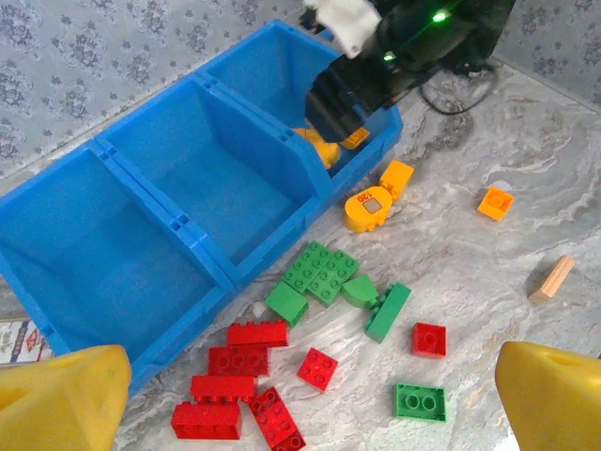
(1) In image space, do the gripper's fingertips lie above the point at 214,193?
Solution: No.
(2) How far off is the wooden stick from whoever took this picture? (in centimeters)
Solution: 40.9 cm from the camera.
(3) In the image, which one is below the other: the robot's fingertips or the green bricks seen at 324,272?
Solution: The robot's fingertips appear below the green bricks seen at 324,272 in the image.
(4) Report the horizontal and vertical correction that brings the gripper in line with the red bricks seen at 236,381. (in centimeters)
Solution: Roughly 7.3 cm left and 22.8 cm down.
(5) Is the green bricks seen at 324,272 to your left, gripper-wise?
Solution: No.
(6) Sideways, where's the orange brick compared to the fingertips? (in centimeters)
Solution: 11.4 cm right.
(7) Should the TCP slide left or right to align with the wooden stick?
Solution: Right!
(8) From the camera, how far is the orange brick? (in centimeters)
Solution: Depth: 48.3 cm.
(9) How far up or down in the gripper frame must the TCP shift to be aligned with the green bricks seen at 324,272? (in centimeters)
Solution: Move the gripper 16.5 cm down.
